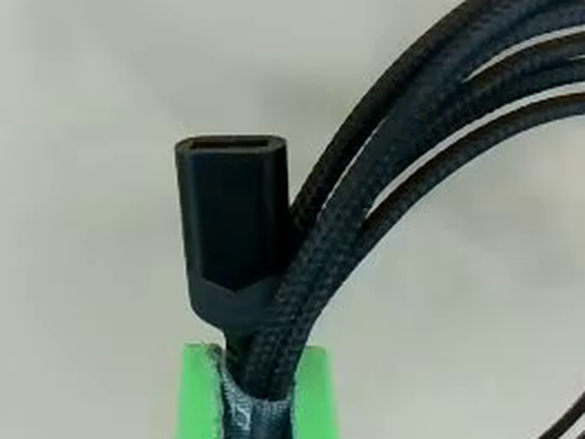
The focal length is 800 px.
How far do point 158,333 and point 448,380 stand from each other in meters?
0.104

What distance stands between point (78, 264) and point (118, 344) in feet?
0.106

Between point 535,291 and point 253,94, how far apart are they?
0.119 meters

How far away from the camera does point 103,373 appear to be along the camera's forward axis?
257mm

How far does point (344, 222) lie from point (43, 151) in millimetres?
119

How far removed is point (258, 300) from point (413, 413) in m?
0.165

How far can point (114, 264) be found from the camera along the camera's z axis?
23.9 centimetres

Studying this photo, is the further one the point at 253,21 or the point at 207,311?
the point at 253,21

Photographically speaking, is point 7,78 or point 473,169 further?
point 473,169

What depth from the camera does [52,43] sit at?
204 millimetres

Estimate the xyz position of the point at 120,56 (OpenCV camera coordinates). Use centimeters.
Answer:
(-4.6, -4.4, 20.9)

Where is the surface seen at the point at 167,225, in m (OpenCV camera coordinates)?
(-0.037, 0.002, 0.234)

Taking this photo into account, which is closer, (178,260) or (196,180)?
(196,180)

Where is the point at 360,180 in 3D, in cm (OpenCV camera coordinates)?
(1.1, -0.6, 13.1)

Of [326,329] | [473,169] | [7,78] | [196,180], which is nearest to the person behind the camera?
[196,180]

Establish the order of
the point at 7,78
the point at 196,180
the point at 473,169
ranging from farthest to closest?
the point at 473,169 > the point at 7,78 > the point at 196,180

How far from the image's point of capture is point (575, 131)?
23.8 cm

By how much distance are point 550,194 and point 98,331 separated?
0.151 metres

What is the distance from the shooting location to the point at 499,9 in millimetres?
131

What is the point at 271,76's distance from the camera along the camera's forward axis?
21.7 centimetres

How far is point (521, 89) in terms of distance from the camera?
0.141 meters

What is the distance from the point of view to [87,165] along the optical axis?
22.2 centimetres

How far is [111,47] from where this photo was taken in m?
0.207
